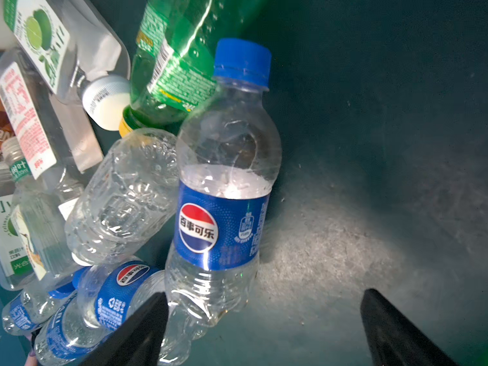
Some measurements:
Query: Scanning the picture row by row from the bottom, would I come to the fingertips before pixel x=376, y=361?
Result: No.
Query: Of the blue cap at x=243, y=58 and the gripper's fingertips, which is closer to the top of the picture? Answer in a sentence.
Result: The blue cap at x=243, y=58 is closer to the top edge than the gripper's fingertips.
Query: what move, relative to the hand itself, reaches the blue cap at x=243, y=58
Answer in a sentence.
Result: It needs 0.006 m left, 0.089 m up and 0.058 m forward.
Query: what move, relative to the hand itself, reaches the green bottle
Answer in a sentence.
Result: It needs 0.039 m left, 0.102 m up and 0.076 m forward.
